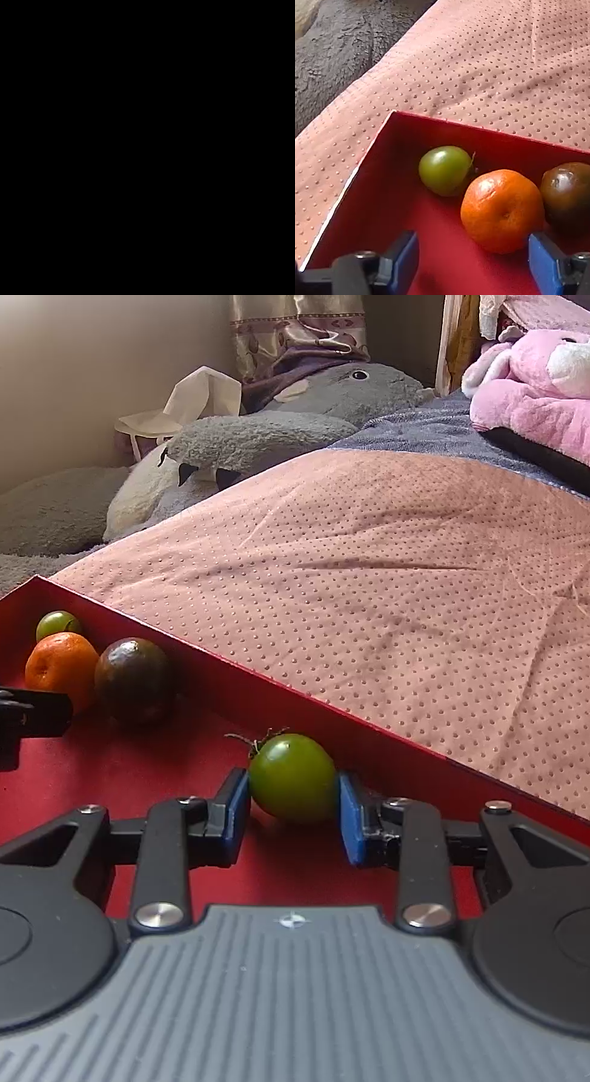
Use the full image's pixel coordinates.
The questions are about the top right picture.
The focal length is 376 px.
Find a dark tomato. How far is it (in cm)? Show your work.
Pixel: (576, 197)
Opposite edges: (568, 162), (584, 229)
Apparent size = √((584 − 568)² + (229 − 162)²) = 69 px
Physical size ≈ 3.4 cm
Distance = focal length × physical size ÷ apparent size = 376 × 3.4 ÷ 69 = 18.5 cm
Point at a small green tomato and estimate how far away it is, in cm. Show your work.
Pixel: (445, 171)
Opposite edges: (432, 192), (459, 147)
Apparent size = √((459 − 432)² + (192 − 147)²) = 52 px
Physical size ≈ 2.7 cm
Distance = focal length × physical size ÷ apparent size = 376 × 2.7 ÷ 52 = 19.5 cm
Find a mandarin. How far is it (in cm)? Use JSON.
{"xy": [502, 211], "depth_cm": 16.4}
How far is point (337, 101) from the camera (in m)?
0.272
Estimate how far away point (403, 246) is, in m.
0.124
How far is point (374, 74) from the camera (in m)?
0.279
